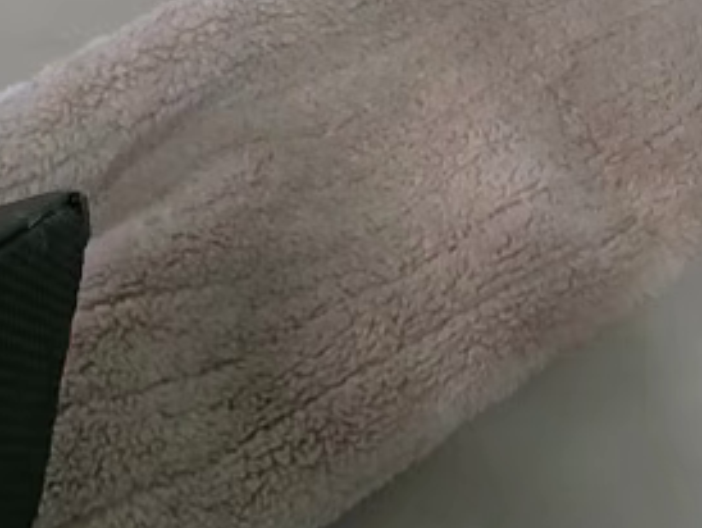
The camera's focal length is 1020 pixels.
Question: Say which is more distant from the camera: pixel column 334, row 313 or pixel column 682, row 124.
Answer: Of pixel column 334, row 313 and pixel column 682, row 124, the camera is farther from pixel column 682, row 124.

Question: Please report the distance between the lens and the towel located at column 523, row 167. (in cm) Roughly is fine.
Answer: In this image, the depth of the towel located at column 523, row 167 is roughly 14 cm.

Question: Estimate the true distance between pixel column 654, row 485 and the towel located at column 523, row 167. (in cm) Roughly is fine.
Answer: The actual distance between pixel column 654, row 485 and the towel located at column 523, row 167 is close to 5 cm.

